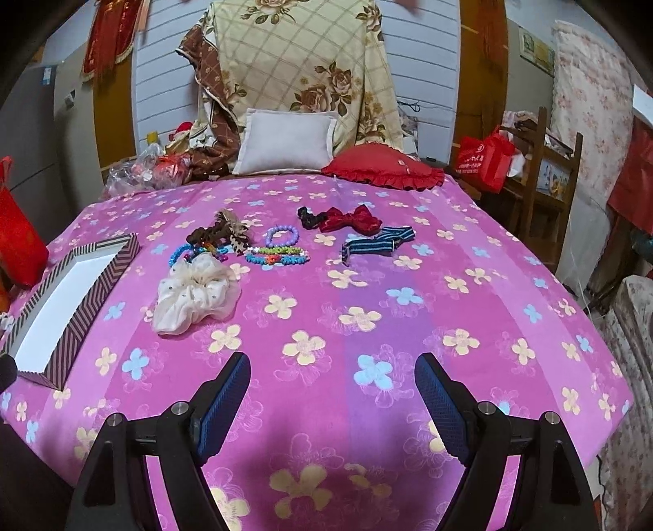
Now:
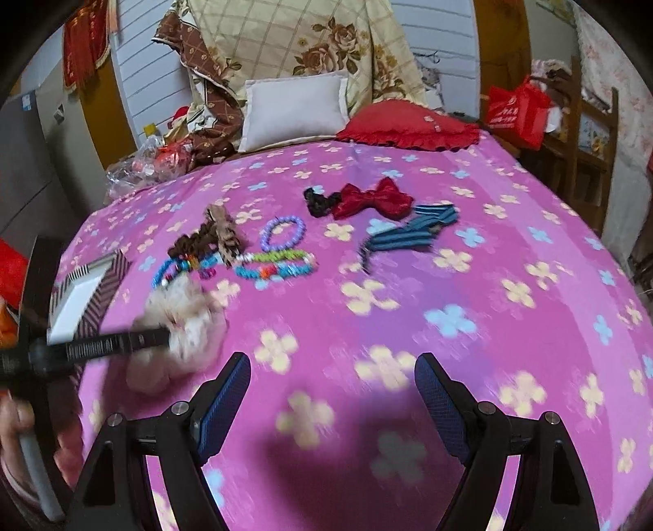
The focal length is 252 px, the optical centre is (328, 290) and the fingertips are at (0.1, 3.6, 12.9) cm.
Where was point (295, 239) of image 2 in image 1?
[292, 241]
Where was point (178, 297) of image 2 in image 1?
[205, 265]
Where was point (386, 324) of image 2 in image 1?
[359, 294]
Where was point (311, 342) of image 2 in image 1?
[307, 303]
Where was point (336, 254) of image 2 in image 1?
[323, 253]
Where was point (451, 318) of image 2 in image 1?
[405, 295]
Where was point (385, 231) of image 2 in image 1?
[360, 240]
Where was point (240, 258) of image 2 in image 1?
[250, 249]
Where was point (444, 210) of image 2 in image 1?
[404, 231]
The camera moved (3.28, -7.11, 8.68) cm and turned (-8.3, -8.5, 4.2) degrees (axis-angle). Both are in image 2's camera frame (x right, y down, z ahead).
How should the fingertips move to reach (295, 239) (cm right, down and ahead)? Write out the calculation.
In image 1: (292, 241)
Lens distortion: small
With the camera's turn undone = (292, 241) rotated by (8.3, 8.5, -4.2) degrees = (324, 204)
Shift in y = 204 − 239 = -35 px
Pixels from centre = 204 − 290 = -86 px
Depth = (focal length × move down − pixels from centre × move ahead) / shift = (252 × (-7.11) − (-86) × 8.68) / (-35) = (-1791.72 − (-746.48)) / (-35) = -1045.24 / (-35) = 29.9 cm
Right of the camera = (x − centre x) × depth / focal length = (295 − 328) × 29.9 / 252 = -3.9 cm
Down from the camera = (y − centre y) × depth / focal length = (239 − 290) × 29.9 / 252 = -6.1 cm
Offset = (right, down, depth) − fingertips = (-3.9, -6.1, 29.9) − (0.1, 3.6, 12.9) = (-4.0, -9.7, 17.0) cm
Between the fingers? no
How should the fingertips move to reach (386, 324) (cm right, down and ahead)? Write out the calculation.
In image 1: (359, 294)
Lens distortion: small
With the camera's turn undone = (359, 294) rotated by (8.3, 8.5, -4.2) degrees = (397, 253)
Shift in y = 253 − 324 = -71 px
Pixels from centre = 253 − 290 = -37 px
Depth = (focal length × move down − pixels from centre × move ahead) / shift = (252 × (-7.11) − (-37) × 8.68) / (-71) = (-1791.72 − (-321.16)) / (-71) = -1470.56 / (-71) = 20.7 cm
Right of the camera ≈ 4.9 cm
Down from the camera ≈ 2.9 cm
Offset = (right, down, depth) − fingertips = (4.9, 2.9, 20.7) − (0.1, 3.6, 12.9) = (4.8, -0.7, 7.8) cm
Between the fingers? no
